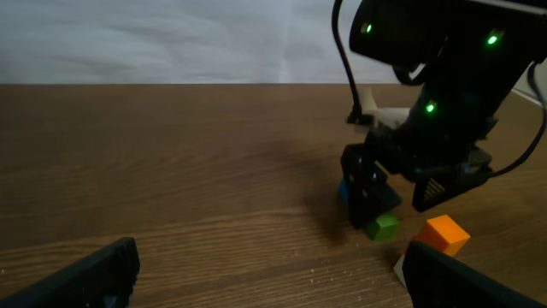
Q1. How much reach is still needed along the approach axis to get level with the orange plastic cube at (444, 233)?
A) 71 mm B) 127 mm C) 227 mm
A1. B

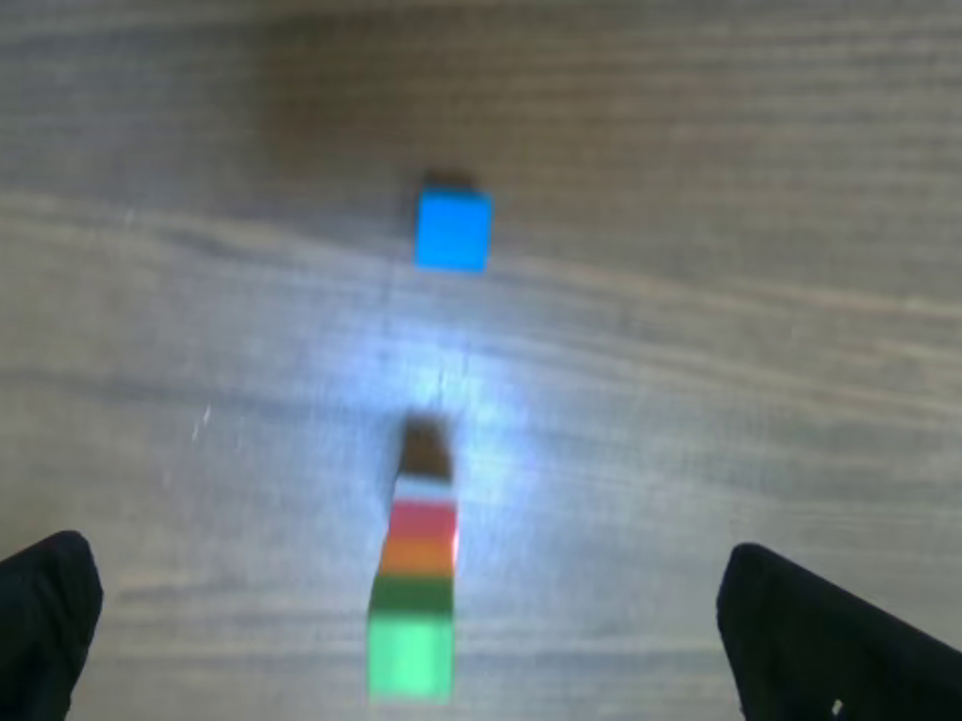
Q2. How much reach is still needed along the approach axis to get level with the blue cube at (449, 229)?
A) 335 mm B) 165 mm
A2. B

